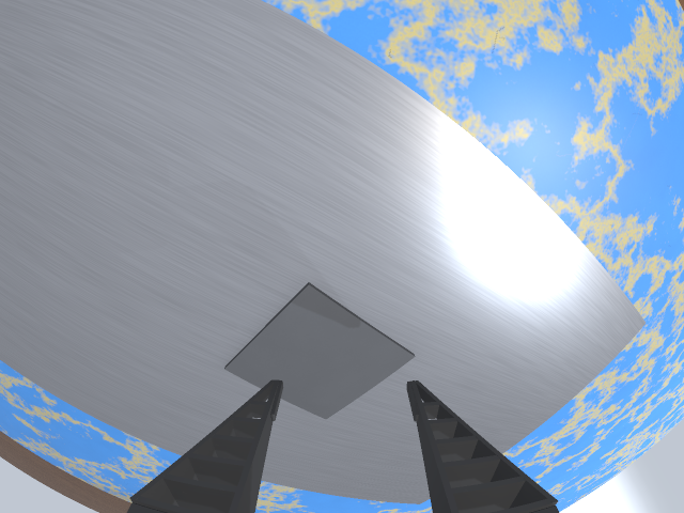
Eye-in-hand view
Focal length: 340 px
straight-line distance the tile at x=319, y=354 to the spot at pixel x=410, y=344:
0.048 metres
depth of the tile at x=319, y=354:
0.168 metres
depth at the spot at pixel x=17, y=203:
0.116 metres
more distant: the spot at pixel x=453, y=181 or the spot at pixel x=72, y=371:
The spot at pixel x=72, y=371
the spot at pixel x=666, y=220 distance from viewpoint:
0.148 metres
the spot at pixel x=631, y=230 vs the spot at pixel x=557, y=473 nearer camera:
The spot at pixel x=631, y=230
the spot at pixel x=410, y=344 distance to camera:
0.172 metres
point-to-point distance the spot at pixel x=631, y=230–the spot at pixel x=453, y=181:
0.127 metres
